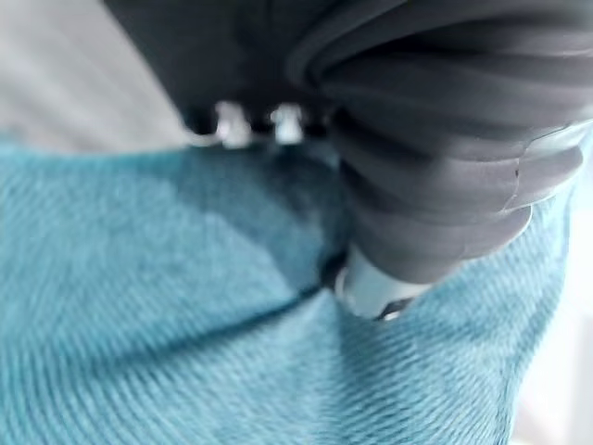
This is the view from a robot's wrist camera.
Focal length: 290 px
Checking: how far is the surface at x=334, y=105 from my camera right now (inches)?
It's 3.9in away.

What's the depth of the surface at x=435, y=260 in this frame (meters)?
0.078m or so.

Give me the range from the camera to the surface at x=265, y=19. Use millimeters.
Maybe 71mm.

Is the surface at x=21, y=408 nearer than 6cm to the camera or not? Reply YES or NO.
NO

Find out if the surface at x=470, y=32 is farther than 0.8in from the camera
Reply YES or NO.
YES

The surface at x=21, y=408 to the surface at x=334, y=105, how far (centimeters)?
Straight line: 14.1cm.

